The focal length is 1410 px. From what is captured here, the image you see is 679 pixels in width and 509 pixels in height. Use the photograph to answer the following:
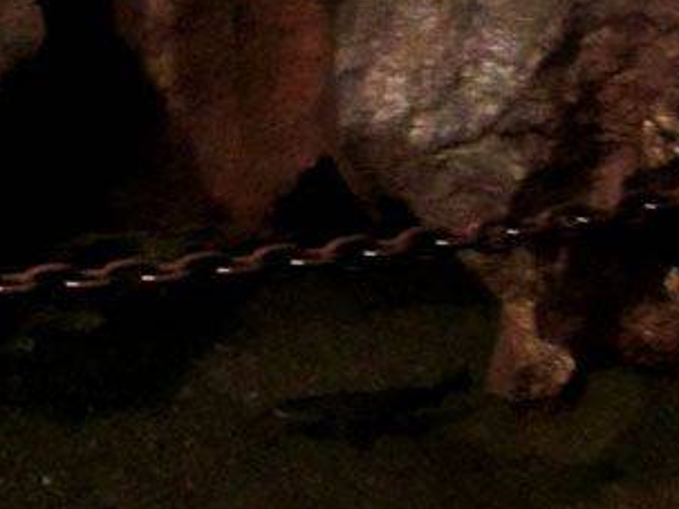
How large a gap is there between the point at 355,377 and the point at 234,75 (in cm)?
96

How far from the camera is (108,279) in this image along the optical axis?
1.89 meters

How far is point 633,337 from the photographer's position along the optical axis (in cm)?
392

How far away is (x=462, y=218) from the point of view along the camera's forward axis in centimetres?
356

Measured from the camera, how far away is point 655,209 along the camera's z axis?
86.0 inches

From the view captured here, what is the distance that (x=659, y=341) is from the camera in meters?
3.91

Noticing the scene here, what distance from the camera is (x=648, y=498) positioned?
3.55 metres

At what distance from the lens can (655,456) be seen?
368 centimetres

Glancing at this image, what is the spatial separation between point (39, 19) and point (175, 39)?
52cm

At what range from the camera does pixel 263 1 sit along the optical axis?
4111mm

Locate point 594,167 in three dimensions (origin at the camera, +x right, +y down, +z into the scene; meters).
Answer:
(0.66, -0.23, 3.67)

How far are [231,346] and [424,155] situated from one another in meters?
0.89

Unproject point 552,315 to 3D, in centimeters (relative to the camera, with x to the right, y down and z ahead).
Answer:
(57, 16, 382)

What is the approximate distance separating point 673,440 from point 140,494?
4.61ft

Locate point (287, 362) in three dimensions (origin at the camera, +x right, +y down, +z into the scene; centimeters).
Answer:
(-15, 31, 400)

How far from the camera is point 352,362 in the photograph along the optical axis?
4.01 metres
